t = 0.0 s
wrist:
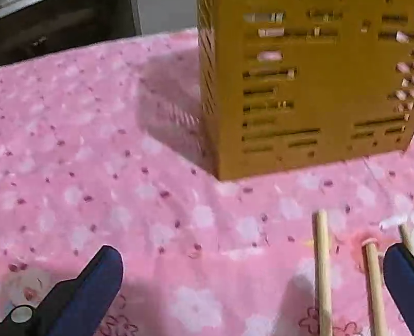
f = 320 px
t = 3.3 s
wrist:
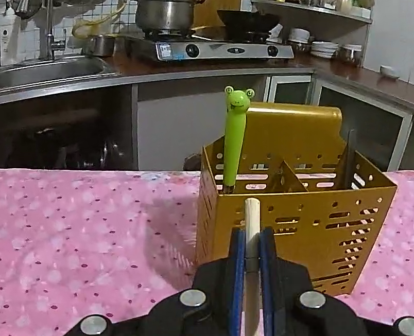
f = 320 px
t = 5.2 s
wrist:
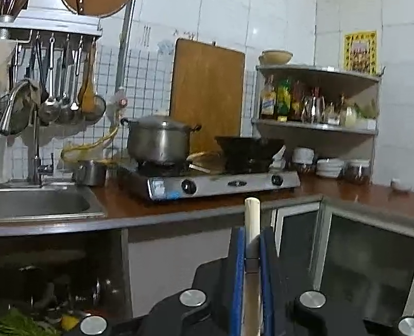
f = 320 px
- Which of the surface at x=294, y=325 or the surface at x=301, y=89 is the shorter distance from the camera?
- It looks like the surface at x=294, y=325 is nearer.
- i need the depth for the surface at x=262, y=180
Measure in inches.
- Close to 49.4 inches.
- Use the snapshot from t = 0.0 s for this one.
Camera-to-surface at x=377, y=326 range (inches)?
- 5.0 inches from the camera.
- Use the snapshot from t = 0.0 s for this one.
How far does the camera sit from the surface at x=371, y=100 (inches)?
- The surface at x=371, y=100 sits about 6.8 inches away.
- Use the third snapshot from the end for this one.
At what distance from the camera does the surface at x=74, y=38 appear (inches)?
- Approximately 35.4 inches.
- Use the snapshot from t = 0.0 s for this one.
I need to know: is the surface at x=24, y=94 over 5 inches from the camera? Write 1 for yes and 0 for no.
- 1
